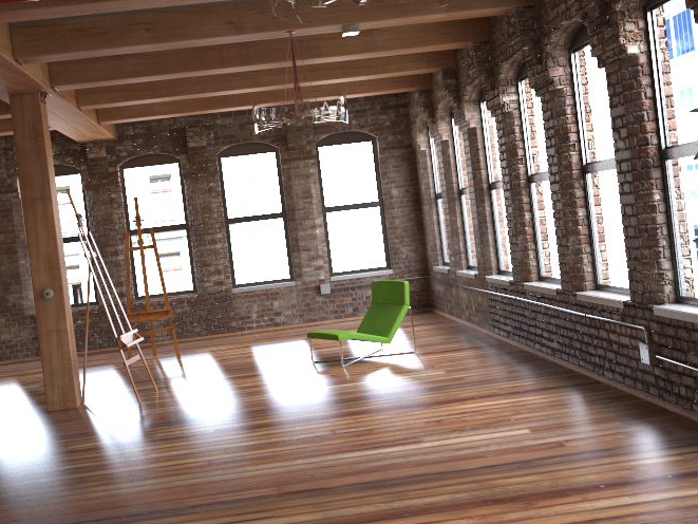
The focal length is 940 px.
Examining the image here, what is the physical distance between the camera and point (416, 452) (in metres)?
5.95

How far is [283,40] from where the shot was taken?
9.13 metres

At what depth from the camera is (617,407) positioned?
21.7ft

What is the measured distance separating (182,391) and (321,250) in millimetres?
5165

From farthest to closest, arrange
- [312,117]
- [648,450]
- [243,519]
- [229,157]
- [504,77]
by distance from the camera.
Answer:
[229,157], [504,77], [312,117], [648,450], [243,519]

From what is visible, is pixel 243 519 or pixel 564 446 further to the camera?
pixel 564 446

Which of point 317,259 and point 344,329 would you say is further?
point 317,259

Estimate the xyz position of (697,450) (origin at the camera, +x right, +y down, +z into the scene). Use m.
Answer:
(1.94, 1.05, 5.35)

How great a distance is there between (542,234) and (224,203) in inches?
244

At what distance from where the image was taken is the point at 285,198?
46.2 ft

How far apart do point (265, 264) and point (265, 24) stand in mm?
6835

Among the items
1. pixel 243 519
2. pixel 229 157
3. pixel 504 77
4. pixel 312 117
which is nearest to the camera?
pixel 243 519

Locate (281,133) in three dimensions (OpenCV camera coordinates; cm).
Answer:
(-59, -112, 813)

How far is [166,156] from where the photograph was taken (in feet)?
45.7

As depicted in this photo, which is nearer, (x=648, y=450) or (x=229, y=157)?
(x=648, y=450)

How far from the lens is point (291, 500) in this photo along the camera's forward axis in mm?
5213

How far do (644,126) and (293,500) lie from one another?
11.3ft

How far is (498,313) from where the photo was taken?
34.3 ft

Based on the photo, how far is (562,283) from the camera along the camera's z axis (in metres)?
8.24

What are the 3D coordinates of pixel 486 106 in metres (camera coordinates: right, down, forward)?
(1.42, -1.62, 9.76)

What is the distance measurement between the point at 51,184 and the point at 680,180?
576 centimetres

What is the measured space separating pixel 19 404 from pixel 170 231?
4789 millimetres

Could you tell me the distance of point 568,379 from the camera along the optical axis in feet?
25.5
